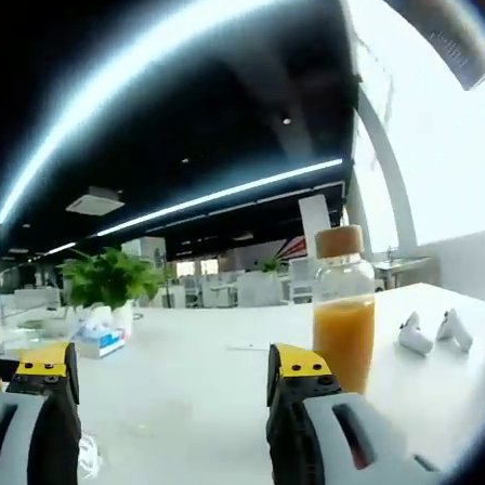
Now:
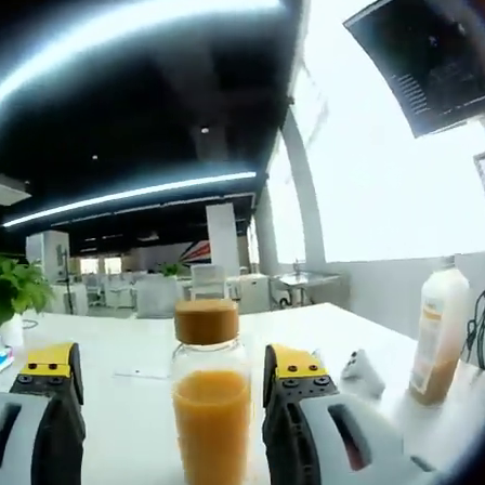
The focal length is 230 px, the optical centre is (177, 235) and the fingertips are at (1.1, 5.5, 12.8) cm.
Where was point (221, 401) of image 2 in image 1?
[349, 310]
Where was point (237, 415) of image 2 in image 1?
[363, 326]
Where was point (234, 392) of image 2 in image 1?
[360, 303]
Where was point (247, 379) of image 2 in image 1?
[370, 293]
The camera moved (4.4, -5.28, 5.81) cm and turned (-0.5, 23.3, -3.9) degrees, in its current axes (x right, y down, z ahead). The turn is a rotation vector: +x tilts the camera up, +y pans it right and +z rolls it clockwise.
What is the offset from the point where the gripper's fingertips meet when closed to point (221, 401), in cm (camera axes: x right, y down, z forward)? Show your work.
Match in image 1: (349, 310)
Lens distortion: too large to triangulate
Depth ≈ 13.3 cm
Right of the camera ≈ 3.2 cm
Down from the camera ≈ 12.0 cm
From the fingertips = (right, down, depth) − fingertips = (3.2, 12.0, 13.3) − (1.1, 5.5, 12.8) = (2.1, 6.5, 0.5) cm
Between the fingers? no
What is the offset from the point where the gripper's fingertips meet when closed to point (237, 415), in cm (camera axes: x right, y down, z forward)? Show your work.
Match in image 1: (363, 326)
Lens distortion: too large to triangulate
Depth ≈ 13.3 cm
Right of the camera ≈ 4.6 cm
Down from the camera ≈ 13.9 cm
From the fingertips = (right, down, depth) − fingertips = (4.6, 13.9, 13.3) − (1.1, 5.5, 12.8) = (3.5, 8.4, 0.5) cm
Between the fingers? no
